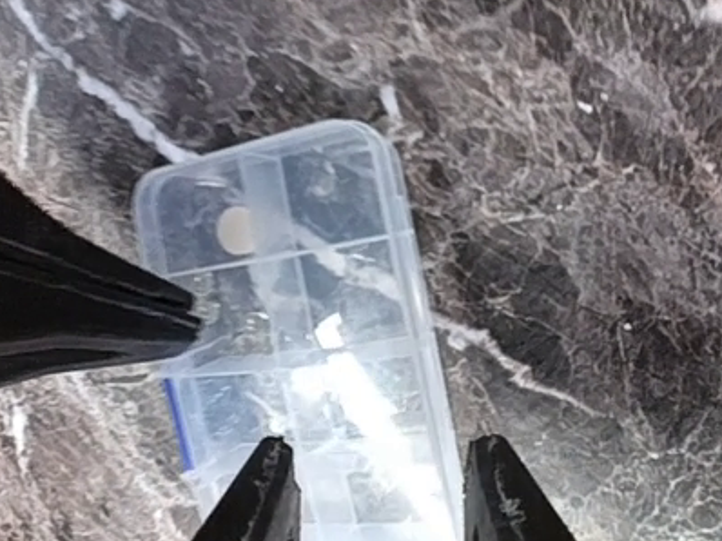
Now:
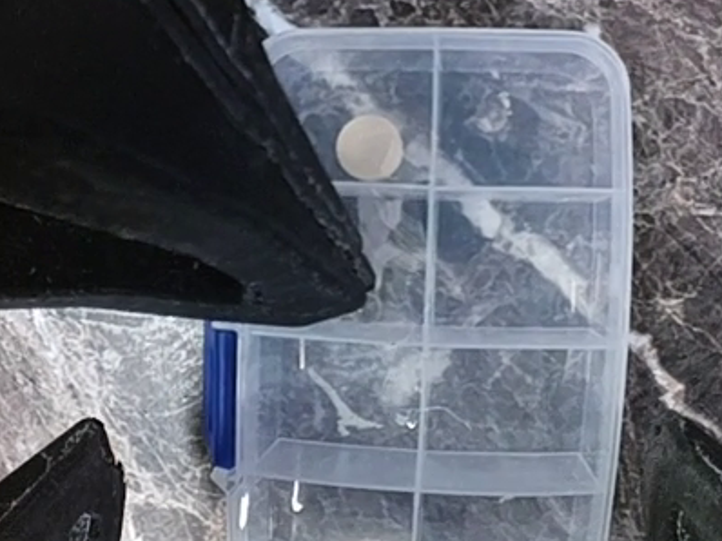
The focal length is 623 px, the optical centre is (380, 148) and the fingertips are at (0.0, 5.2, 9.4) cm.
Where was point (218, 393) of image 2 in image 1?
[178, 420]
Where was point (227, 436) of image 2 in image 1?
[187, 449]
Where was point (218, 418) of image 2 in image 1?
[182, 437]
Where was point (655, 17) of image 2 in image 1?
[439, 61]
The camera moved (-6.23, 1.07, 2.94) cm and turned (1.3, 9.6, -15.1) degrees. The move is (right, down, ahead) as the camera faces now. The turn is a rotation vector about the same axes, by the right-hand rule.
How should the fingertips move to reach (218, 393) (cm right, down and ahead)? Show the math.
In image 1: (178, 420)
Lens distortion: too large to triangulate
Estimated depth: about 9.7 cm
Right of the camera: about -2.7 cm
Down from the camera: about 4.1 cm
From the fingertips = (right, down, depth) - fingertips = (-2.7, 4.1, 9.7) - (0.0, 5.2, 9.4) = (-2.7, -1.1, 0.3) cm
Between the fingers? maybe
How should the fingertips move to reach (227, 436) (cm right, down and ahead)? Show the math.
In image 1: (187, 449)
Lens distortion: too large to triangulate
Estimated depth: about 9.5 cm
Right of the camera: about -2.6 cm
Down from the camera: about 4.8 cm
From the fingertips = (right, down, depth) - fingertips = (-2.6, 4.8, 9.5) - (0.0, 5.2, 9.4) = (-2.6, -0.4, 0.1) cm
Between the fingers? maybe
